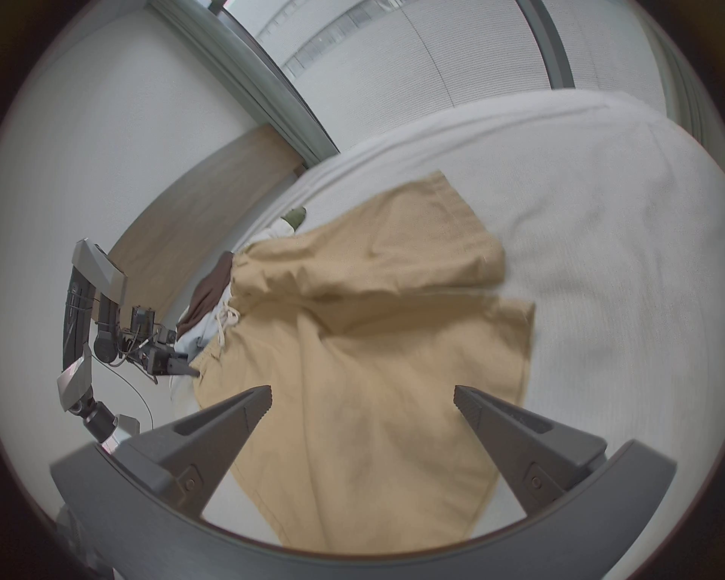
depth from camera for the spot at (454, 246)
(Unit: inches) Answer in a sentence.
The camera is separated from the spot at (454, 246) by 6.5 in.
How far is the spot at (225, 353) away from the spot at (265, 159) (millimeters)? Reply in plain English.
Straight-line distance, the spot at (225, 353) to the spot at (265, 159): 1220 mm.
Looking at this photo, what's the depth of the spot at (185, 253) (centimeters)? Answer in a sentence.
Relative to the camera, the spot at (185, 253) sits at a depth of 72.0 cm.
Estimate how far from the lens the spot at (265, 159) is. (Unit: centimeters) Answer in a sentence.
The z-distance from the camera to the spot at (265, 159) is 100.5 cm.
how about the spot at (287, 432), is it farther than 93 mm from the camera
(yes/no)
yes
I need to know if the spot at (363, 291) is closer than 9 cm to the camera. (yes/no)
no
